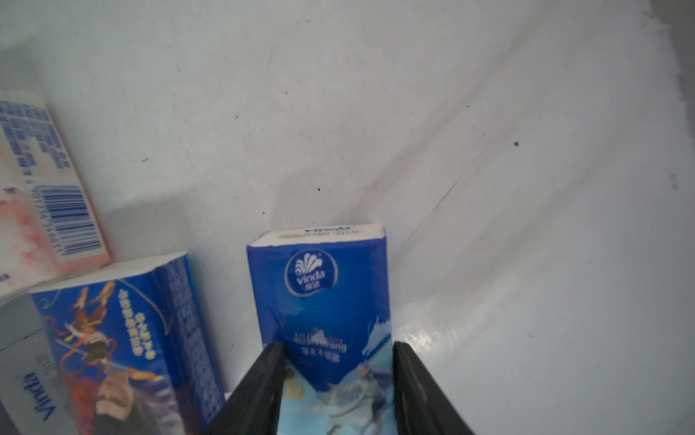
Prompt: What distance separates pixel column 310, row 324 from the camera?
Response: approx. 8.1 cm

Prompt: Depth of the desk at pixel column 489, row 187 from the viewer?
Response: approx. 10.4 cm

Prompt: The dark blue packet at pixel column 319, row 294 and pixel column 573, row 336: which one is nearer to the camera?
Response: the dark blue packet at pixel column 319, row 294

